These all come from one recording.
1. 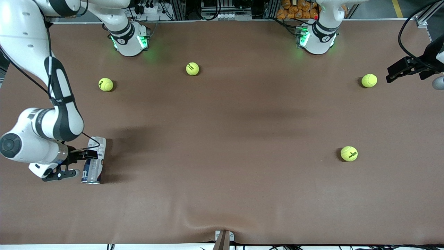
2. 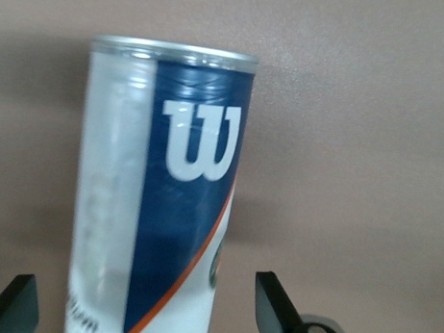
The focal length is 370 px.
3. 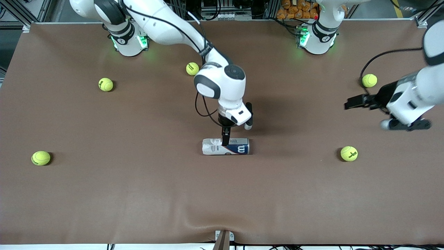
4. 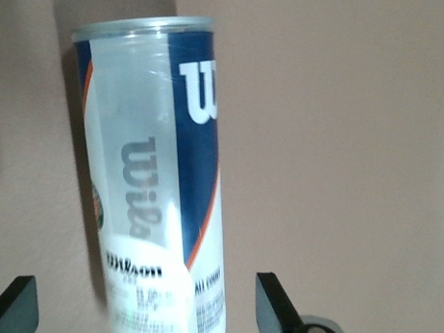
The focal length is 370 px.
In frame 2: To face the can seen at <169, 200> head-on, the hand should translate 1.0 centimetres to the right and 4.2 centimetres up.
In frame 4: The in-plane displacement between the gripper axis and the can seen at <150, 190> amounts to 0.1 centimetres to the right and 3.7 centimetres up.
